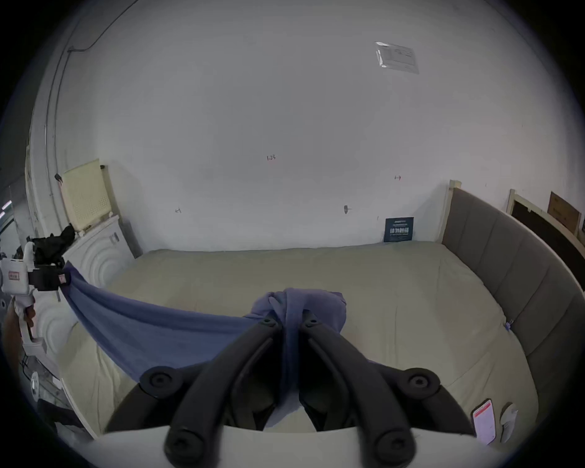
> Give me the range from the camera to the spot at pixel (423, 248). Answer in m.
0.748 metres
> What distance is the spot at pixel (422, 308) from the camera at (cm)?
45.2 centimetres
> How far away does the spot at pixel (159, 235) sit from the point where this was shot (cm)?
104.5 centimetres
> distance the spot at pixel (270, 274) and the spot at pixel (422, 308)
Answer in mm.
618 millimetres
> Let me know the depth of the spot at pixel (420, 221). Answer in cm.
82.9 centimetres
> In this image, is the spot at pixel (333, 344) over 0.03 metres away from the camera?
yes
